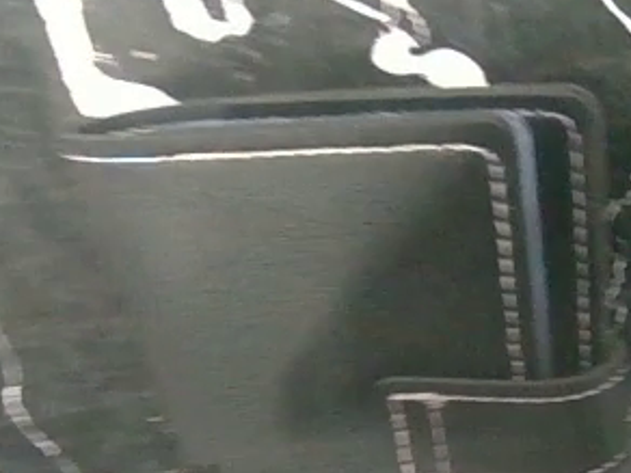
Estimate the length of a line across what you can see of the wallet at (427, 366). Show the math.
True span ≈ 8.0 cm
Edge pixels: (163, 397), (618, 344)
Span in pixels = sqrt((618 - 163)^2 + (397 - 344)^2) = 458 px
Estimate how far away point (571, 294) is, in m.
0.141
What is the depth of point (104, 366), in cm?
18.4
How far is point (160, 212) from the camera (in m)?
0.146
